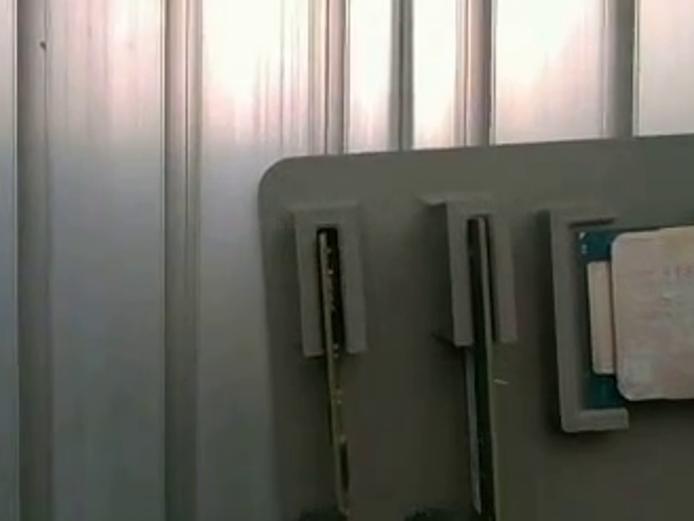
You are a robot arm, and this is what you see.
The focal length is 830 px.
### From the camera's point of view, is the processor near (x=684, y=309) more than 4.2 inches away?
yes

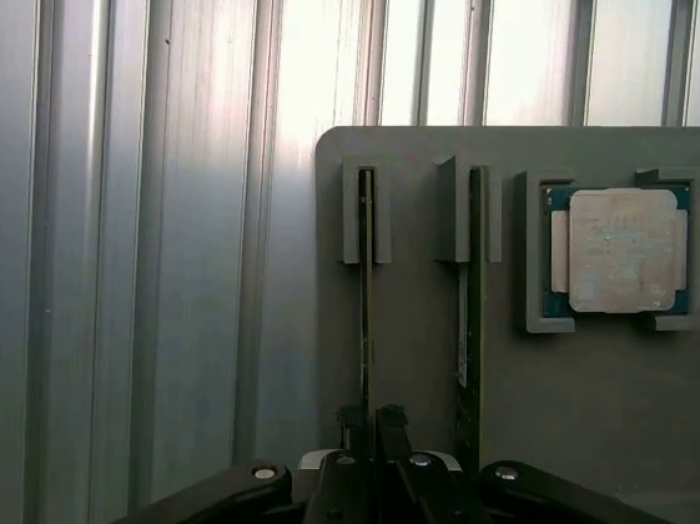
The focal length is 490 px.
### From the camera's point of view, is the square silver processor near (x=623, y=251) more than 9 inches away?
no

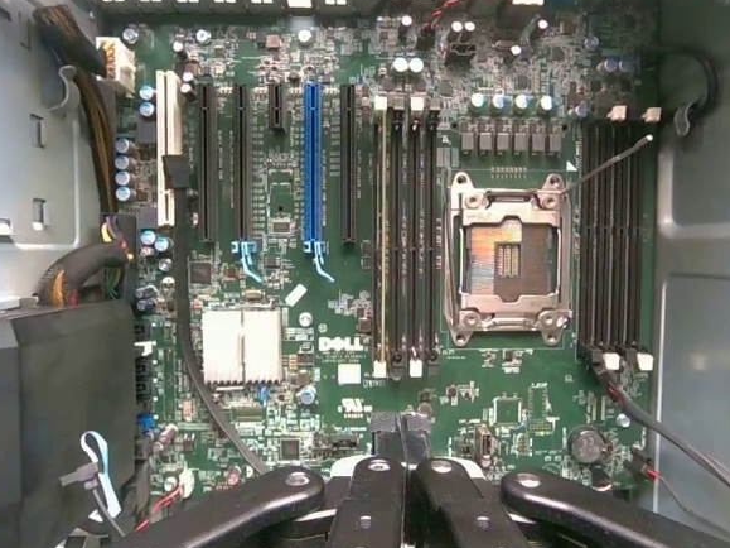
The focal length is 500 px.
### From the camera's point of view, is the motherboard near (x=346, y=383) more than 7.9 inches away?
yes

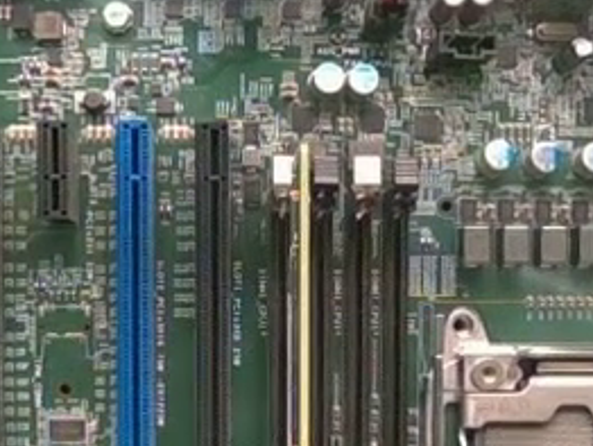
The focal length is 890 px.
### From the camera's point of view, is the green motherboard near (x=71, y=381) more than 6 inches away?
yes

